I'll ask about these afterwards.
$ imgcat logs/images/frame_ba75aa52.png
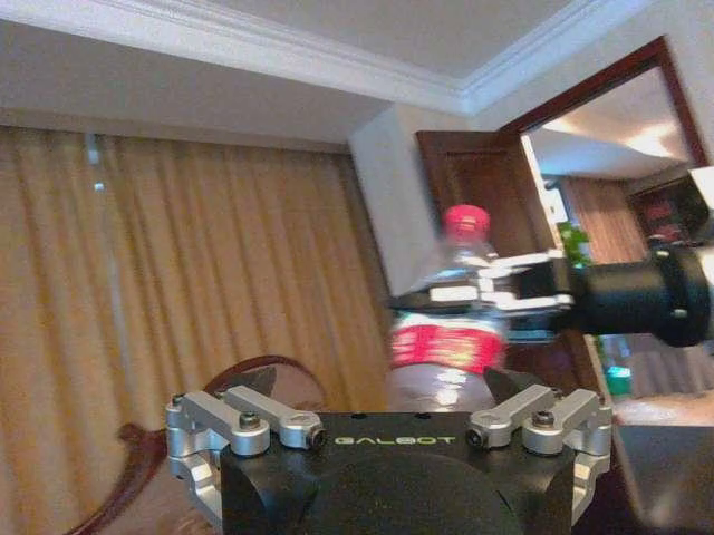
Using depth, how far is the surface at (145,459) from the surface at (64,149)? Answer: Straight-line distance, the surface at (145,459) to the surface at (64,149): 1.51 m.
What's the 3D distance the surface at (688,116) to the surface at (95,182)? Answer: The vector from the surface at (688,116) to the surface at (95,182) has a length of 2.84 m.
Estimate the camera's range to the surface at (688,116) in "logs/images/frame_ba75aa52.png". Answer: The estimated depth of the surface at (688,116) in "logs/images/frame_ba75aa52.png" from the camera is 2.03 m.
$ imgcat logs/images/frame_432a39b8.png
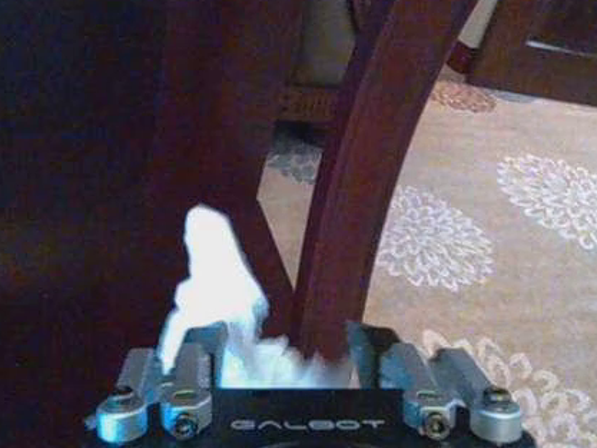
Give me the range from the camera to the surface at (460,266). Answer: The z-distance from the camera to the surface at (460,266) is 1.07 m.
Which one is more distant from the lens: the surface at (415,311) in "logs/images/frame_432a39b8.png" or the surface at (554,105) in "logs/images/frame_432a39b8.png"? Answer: When the surface at (415,311) in "logs/images/frame_432a39b8.png" and the surface at (554,105) in "logs/images/frame_432a39b8.png" are compared by camera distance, the farther is the surface at (554,105) in "logs/images/frame_432a39b8.png".
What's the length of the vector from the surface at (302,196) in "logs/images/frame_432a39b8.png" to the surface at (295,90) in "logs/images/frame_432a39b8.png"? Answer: The distance separating the surface at (302,196) in "logs/images/frame_432a39b8.png" and the surface at (295,90) in "logs/images/frame_432a39b8.png" is roughly 0.22 m.
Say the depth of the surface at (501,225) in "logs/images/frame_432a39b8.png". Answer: Along the camera's viewing axis, the surface at (501,225) in "logs/images/frame_432a39b8.png" is 1.23 m out.
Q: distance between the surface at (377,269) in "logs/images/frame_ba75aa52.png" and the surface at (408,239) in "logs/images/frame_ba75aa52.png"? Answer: distance from the surface at (377,269) in "logs/images/frame_ba75aa52.png" to the surface at (408,239) in "logs/images/frame_ba75aa52.png" is roughly 0.70 m
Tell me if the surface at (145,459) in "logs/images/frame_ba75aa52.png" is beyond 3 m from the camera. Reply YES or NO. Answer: NO
